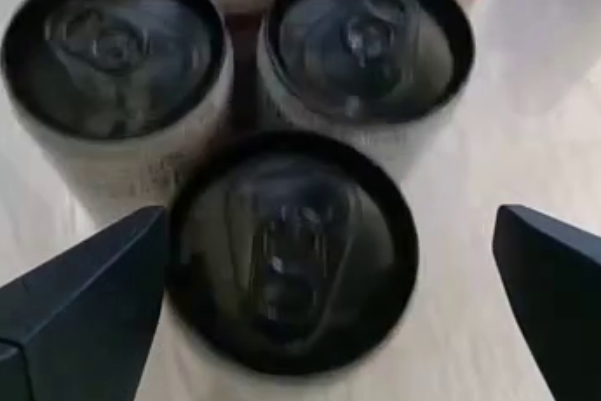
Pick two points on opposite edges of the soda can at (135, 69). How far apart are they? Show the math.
True size ≈ 5.7 cm
Edge pixels: (38, 143), (214, 10)
Size in the image = √((214 − 38)² + (143 − 10)²) = 221 px
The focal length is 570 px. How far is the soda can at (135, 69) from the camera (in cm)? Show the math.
Distance from the camera = focal length × true size / size in the image = 570 × 5.7 / 221 = 14.7 cm
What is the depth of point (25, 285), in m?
0.072
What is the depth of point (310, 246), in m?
0.122
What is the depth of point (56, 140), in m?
0.136
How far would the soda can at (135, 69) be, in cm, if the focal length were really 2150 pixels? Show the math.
Distance from the camera = focal length × true size / size in the image = 2150 × 5.7 / 221 = 55.5 cm
